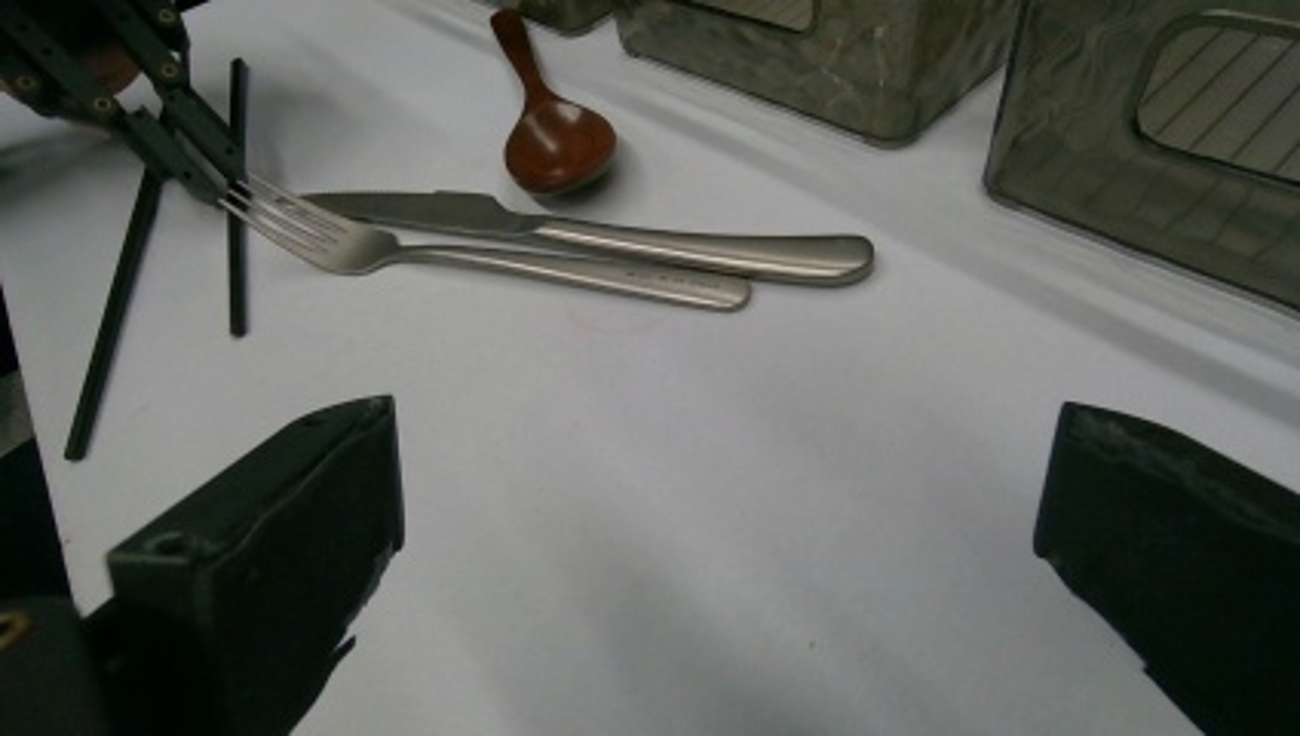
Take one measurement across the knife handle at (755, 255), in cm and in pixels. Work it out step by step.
True size ≈ 9.8 cm
Endpoints: (562, 244), (871, 263)
Size in pixels = √((871 − 562)² + (263 − 244)²) = 310 px
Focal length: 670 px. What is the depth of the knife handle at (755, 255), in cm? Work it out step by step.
Distance = focal length × true size / size in pixels = 670 × 9.8 / 310 = 21.2 cm
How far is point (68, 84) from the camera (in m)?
0.245
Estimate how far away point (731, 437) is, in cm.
16.9
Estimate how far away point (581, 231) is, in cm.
22.1
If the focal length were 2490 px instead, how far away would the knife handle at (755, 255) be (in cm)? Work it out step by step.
Distance = focal length × true size / size in pixels = 2490 × 9.8 / 310 = 78.7 cm
